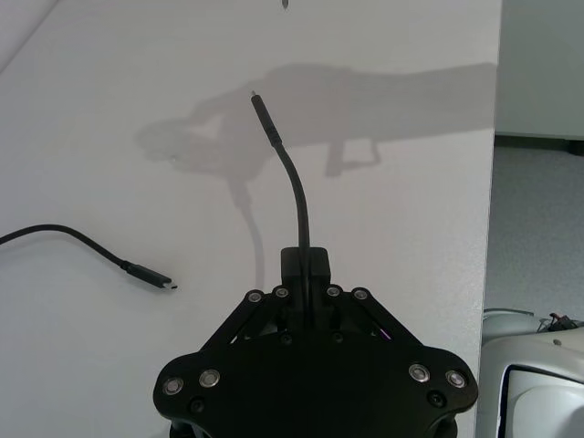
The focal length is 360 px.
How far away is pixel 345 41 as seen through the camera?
0.331 metres

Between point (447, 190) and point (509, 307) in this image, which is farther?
point (509, 307)

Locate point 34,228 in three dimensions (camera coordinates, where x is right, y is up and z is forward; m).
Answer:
(-0.194, -0.006, 0.269)

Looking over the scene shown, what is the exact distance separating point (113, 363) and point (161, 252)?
0.075 meters

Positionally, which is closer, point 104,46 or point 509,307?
point 104,46

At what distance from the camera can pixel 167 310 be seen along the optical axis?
0.748 feet

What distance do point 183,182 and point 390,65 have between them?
20.2 cm

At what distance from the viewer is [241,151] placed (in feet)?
0.934

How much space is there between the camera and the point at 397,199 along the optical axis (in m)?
0.250

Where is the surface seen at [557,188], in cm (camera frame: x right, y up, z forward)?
(94.2, 11.3, 125.4)

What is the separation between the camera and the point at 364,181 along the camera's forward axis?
0.259m

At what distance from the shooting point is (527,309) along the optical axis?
1.049 meters

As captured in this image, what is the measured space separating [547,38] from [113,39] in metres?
1.110

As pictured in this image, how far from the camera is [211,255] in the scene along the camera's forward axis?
0.801 ft

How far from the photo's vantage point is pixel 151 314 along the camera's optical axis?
228 millimetres

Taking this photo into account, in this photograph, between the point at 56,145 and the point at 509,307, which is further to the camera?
the point at 509,307

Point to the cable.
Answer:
(298, 205)

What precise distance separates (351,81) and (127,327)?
255 millimetres
